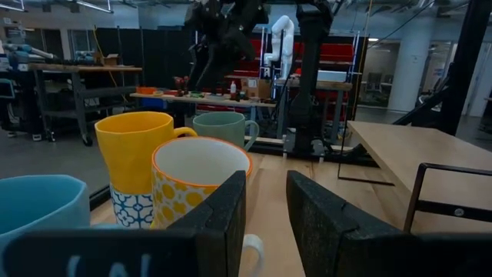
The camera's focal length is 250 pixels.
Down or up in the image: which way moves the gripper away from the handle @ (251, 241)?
up
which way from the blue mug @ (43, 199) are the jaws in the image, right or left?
right
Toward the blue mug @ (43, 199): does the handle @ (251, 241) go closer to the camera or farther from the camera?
closer
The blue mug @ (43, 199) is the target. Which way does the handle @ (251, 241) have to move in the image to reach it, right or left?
left
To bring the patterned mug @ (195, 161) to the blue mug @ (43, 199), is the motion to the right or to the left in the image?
left
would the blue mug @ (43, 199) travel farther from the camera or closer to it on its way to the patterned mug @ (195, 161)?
farther
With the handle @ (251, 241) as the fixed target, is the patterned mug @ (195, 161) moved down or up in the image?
down
